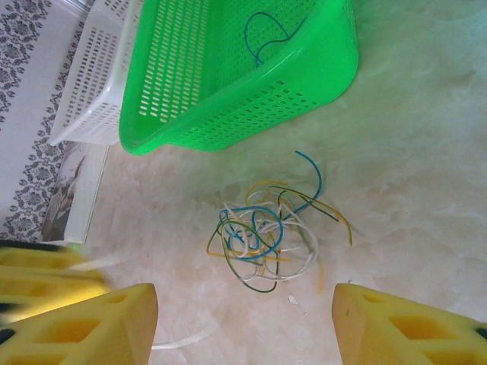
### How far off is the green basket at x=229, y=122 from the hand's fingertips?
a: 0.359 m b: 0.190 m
b

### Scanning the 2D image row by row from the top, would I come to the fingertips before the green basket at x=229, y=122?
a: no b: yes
a

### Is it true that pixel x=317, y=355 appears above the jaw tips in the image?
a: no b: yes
a

